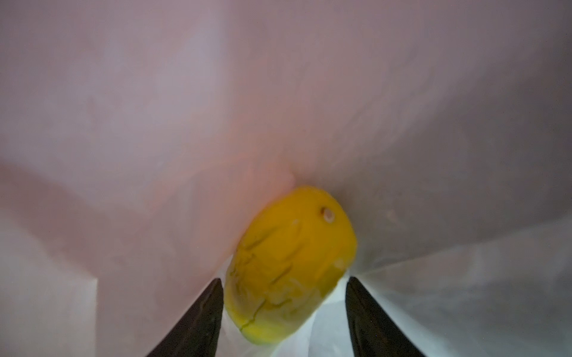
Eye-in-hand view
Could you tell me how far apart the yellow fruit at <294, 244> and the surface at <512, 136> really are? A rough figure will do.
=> 7cm
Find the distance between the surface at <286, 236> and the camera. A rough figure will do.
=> 8cm
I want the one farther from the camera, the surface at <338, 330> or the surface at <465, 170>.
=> The surface at <338, 330>
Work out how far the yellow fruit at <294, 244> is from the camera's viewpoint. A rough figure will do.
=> 8cm
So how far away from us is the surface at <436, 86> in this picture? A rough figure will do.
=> 6cm
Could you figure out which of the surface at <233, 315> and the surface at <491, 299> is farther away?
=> The surface at <233, 315>
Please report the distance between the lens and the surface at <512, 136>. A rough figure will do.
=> 6cm
